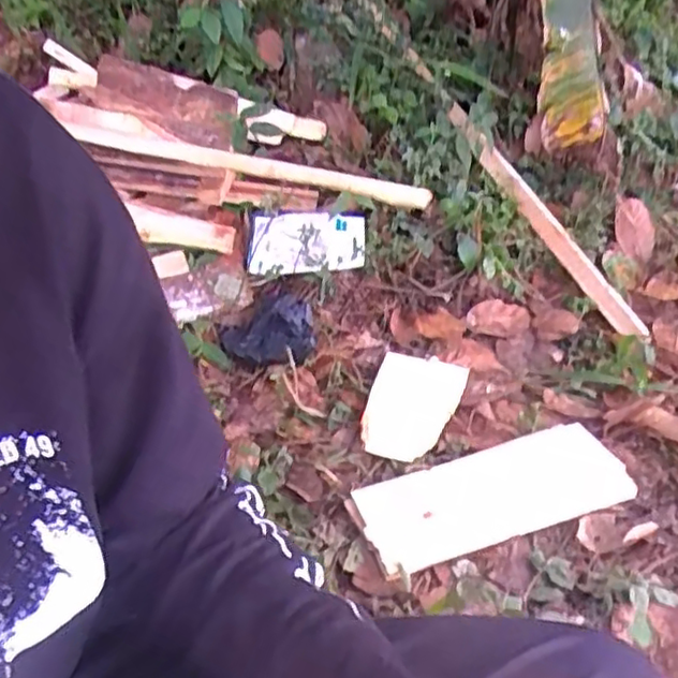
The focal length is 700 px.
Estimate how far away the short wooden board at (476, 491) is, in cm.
81.3
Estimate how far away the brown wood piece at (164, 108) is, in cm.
120.1
